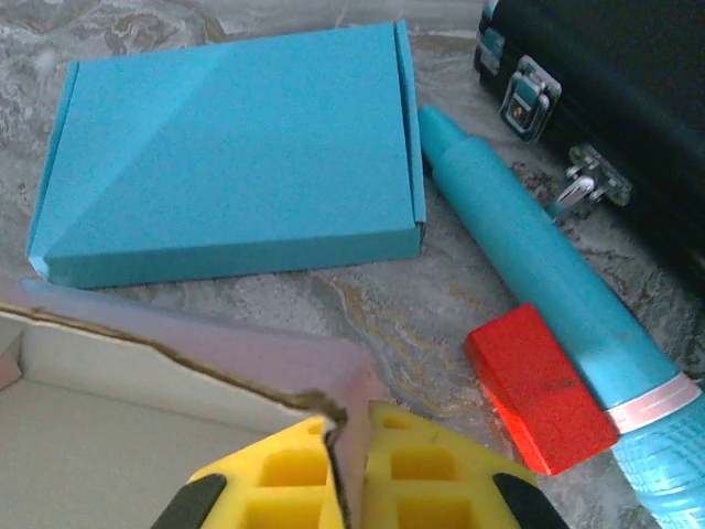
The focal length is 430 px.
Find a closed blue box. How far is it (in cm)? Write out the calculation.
Position in the image: (231, 154)
Opposite edges: (41, 178), (419, 138)
Span in the image = sqrt((419 - 41)^2 + (178 - 138)^2) = 380 px
Actual span ≈ 20.1 cm
Distance from the camera = focal length * actual span / span in the image = 430 * 20.1 / 380 = 22.7 cm
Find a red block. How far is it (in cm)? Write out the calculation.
Position in the image: (537, 386)
Opposite edges: (499, 415), (574, 368)
Span in the image = sqrt((574 - 499)^2 + (415 - 368)^2) = 89 px
Actual span ≈ 3.6 cm
Distance from the camera = focal length * actual span / span in the image = 430 * 3.6 / 89 = 17.4 cm
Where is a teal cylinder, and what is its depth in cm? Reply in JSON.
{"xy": [529, 276], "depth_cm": 18.4}
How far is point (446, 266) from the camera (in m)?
0.219
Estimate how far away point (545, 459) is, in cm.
15.7
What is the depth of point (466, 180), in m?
0.204
